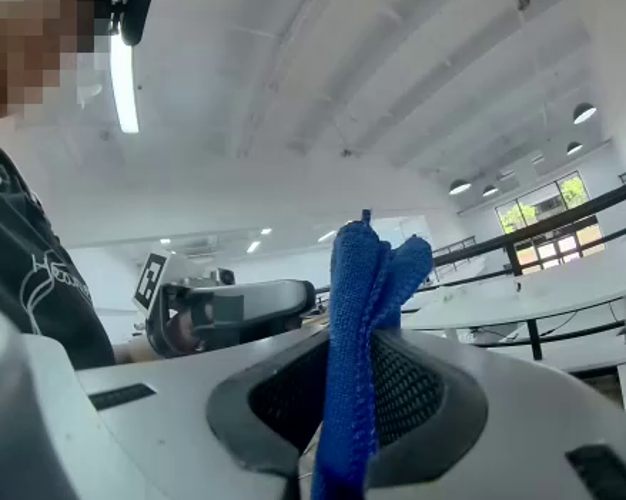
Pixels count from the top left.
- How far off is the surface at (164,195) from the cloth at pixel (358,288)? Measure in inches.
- about 150.3 in
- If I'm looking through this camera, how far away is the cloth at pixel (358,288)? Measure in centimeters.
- about 9.9 cm
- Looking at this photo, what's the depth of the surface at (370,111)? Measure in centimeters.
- about 351.5 cm
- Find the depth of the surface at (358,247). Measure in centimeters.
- about 10.3 cm
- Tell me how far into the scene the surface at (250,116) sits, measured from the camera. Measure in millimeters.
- about 2732 mm
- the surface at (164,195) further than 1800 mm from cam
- yes
